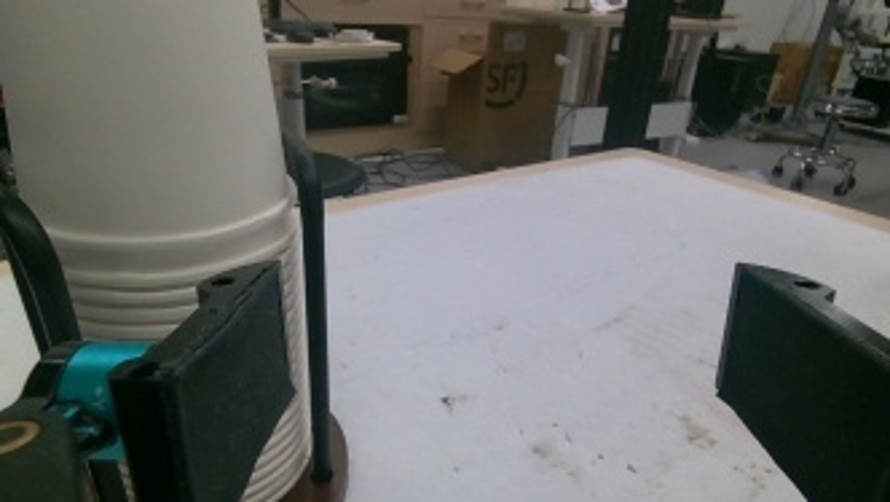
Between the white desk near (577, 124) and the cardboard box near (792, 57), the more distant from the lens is the cardboard box.
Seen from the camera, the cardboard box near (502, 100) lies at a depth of 104 inches.
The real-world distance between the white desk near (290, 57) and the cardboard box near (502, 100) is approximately 54 inches.
